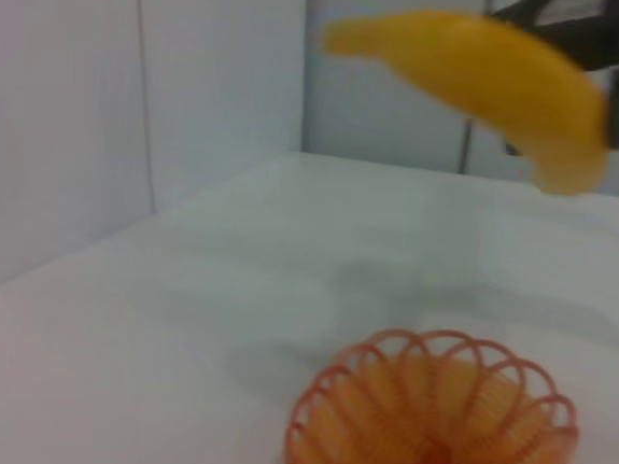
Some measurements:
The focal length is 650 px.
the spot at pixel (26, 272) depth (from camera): 22.7 in.
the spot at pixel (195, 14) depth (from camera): 29.4 in.
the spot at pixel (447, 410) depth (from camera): 14.4 in.
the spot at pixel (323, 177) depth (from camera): 35.9 in.
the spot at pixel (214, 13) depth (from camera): 30.8 in.
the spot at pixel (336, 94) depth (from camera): 41.2 in.
